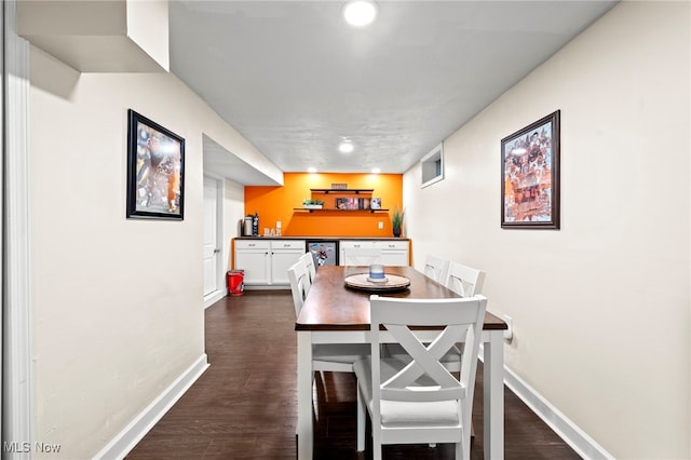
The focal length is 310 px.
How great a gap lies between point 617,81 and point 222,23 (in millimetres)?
1851

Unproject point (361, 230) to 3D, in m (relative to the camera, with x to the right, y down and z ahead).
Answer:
(0.30, 0.01, 5.80)

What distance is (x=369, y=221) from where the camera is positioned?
5.81 meters

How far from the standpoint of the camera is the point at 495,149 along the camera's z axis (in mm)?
2436

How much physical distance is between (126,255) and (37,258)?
0.45m

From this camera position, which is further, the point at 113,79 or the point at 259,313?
the point at 259,313

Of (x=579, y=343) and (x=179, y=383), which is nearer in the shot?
(x=579, y=343)

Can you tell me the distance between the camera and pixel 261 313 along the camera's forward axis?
3.94 m

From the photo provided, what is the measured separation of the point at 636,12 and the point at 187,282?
2836 millimetres

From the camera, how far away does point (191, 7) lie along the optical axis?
138 cm

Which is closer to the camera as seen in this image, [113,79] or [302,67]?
[113,79]

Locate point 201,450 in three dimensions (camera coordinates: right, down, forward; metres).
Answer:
(-0.74, 1.13, 1.57)

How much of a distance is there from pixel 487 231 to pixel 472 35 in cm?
148

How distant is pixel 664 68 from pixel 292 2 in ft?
5.01

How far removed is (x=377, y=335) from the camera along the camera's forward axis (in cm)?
111

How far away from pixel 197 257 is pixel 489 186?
7.84 ft

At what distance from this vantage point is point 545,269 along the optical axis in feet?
6.11

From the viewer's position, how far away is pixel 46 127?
1.16 metres

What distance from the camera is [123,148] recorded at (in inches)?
61.1

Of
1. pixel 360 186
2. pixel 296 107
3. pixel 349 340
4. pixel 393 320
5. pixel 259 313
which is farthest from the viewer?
pixel 360 186

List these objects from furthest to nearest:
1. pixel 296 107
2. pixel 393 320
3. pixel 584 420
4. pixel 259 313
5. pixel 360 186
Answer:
pixel 360 186 > pixel 259 313 > pixel 296 107 > pixel 584 420 > pixel 393 320

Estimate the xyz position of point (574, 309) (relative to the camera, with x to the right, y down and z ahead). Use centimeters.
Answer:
(122, 42, 164)

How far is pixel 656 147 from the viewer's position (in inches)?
47.7
